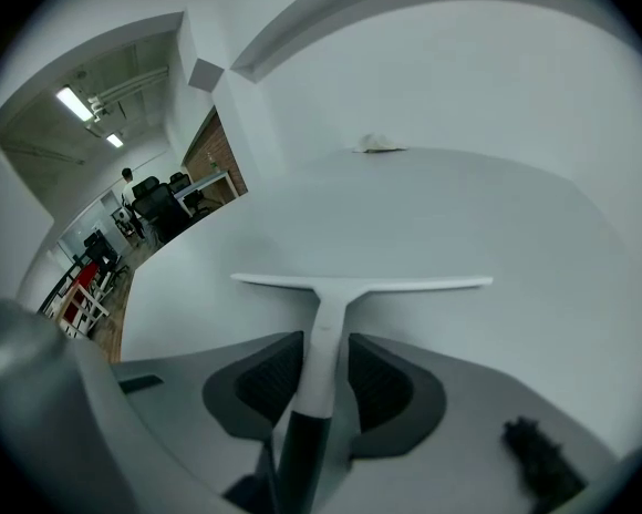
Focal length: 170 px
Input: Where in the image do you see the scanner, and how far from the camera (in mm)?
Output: I'd need a view that shows the scanner, and this one doesn't.
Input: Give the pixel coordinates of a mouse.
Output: This image doesn't seem to have a mouse in it.
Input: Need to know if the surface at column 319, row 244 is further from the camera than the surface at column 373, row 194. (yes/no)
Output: No
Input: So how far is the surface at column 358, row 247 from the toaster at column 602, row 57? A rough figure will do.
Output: I can't spot any toaster.
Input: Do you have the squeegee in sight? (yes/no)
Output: Yes
